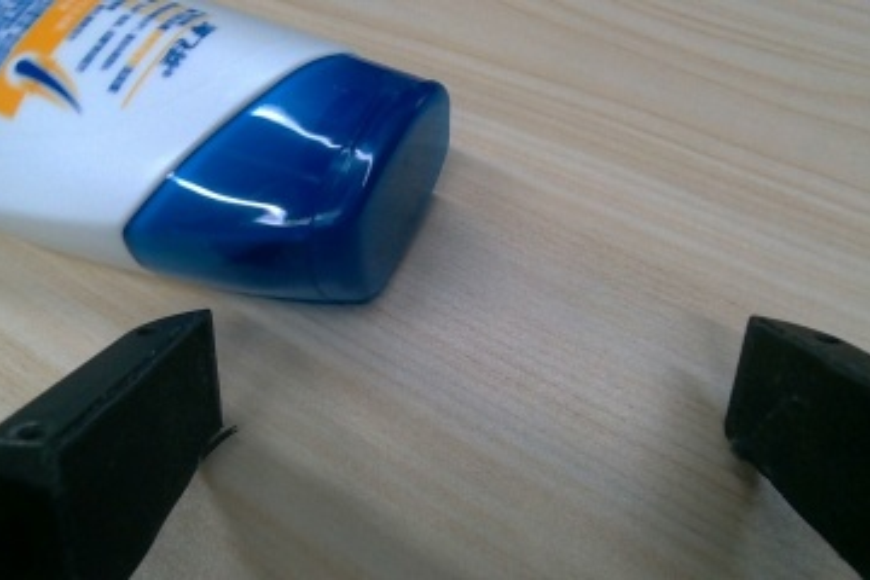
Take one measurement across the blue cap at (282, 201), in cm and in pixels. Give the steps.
Real span ≈ 4.3 cm
Edge pixels: (253, 292), (329, 57)
Span in the image = √((329 − 253)² + (292 − 57)²) = 247 px
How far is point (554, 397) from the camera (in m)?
0.099
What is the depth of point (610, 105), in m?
0.134
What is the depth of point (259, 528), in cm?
8.9
